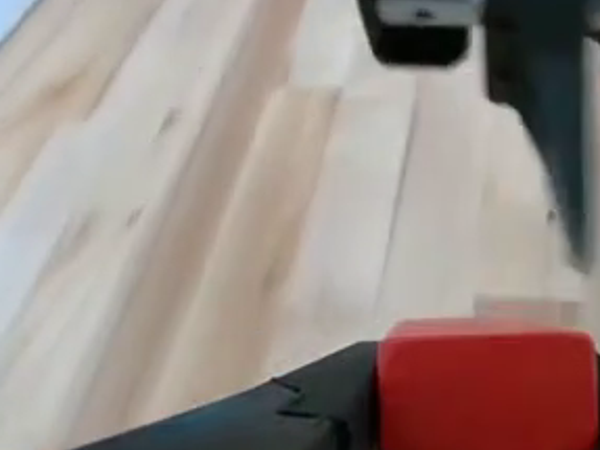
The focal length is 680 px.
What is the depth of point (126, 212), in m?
0.36
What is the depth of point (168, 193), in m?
0.37
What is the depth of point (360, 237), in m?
0.33
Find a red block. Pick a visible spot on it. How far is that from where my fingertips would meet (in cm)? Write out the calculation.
Where the fingertips would meet: pixel (458, 377), depth ≈ 11.0 cm
Red block: pixel (488, 384), depth ≈ 8.1 cm
Ahead = object depth − fingertip depth = 8.1 − 11.0 = -2.9 cm
Right of the fingertips ≈ 0.1 cm
Down from the fingertips ≈ -0.4 cm
Distance = √(ahead² + right² + down²) = √((-2.9)² + 0.1² + (-0.4)²) = 2.9 cm
